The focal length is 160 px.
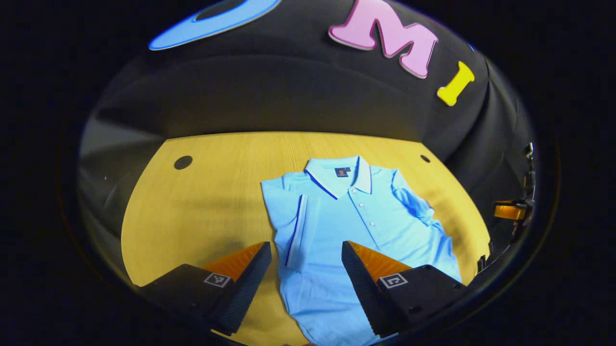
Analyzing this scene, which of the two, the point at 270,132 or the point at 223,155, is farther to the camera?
the point at 270,132

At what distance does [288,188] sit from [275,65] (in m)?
0.29

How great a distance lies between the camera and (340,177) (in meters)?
0.34

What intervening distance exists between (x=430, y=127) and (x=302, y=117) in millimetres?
557

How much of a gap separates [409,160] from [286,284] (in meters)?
0.56

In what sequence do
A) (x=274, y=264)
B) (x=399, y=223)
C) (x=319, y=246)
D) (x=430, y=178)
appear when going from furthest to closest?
(x=430, y=178) → (x=399, y=223) → (x=319, y=246) → (x=274, y=264)

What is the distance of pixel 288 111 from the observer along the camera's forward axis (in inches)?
14.11

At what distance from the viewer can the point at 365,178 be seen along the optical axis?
0.35 m

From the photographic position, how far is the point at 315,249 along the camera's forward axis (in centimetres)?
21.0

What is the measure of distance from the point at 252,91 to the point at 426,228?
52.4 centimetres

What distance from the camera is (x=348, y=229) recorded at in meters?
0.24

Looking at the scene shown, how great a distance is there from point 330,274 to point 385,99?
18.76 inches

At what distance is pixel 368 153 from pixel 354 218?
273mm

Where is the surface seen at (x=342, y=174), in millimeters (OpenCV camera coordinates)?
(81, -4, 355)

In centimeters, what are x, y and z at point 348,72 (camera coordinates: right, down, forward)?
(9.2, -26.3, 26.4)

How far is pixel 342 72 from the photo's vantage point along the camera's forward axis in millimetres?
263

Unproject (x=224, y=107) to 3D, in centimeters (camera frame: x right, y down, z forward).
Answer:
(-20.0, -18.6, 29.7)

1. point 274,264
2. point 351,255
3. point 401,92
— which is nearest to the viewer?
point 351,255

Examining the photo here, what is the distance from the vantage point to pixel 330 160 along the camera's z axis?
384 mm

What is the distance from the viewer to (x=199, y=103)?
0.26 m

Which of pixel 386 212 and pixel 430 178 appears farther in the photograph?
pixel 430 178

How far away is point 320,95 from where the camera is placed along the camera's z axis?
320 mm

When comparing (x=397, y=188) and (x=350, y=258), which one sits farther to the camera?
(x=397, y=188)
